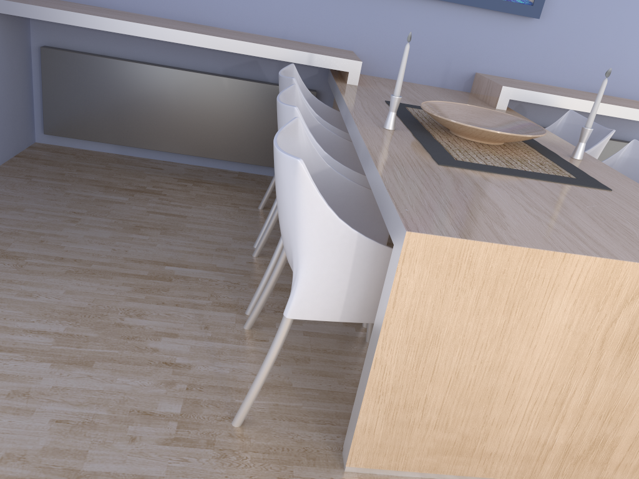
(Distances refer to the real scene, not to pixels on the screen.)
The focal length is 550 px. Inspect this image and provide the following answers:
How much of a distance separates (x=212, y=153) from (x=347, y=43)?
104 cm

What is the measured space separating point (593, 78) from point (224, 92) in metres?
2.25

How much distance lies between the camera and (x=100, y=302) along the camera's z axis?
6.56ft

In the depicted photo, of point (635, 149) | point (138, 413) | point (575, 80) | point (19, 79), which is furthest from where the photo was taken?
point (575, 80)

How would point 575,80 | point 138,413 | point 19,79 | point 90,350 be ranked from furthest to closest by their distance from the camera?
point 575,80, point 19,79, point 90,350, point 138,413

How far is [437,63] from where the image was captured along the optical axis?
3.32 metres

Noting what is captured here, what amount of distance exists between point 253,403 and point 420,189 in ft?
2.64

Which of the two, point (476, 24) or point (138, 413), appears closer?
point (138, 413)

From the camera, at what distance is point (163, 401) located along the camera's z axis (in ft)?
5.27

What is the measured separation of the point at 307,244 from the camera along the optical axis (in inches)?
54.2

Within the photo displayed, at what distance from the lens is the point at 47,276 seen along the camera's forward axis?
6.86ft

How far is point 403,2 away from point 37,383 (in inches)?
106

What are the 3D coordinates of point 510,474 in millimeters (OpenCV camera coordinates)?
(526, 650, 1526)

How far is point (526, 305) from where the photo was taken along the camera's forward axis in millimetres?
1288

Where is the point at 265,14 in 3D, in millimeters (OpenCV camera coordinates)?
(-307, -1285, 3152)

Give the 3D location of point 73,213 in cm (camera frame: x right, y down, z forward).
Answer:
(-116, -12, 260)

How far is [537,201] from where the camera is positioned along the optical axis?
5.11 ft

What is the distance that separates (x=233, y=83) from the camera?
3230 mm

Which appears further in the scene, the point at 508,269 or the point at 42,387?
the point at 42,387

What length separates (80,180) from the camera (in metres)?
2.97

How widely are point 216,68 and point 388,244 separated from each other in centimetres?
146

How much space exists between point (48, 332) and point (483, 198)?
55.8 inches

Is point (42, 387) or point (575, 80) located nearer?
point (42, 387)
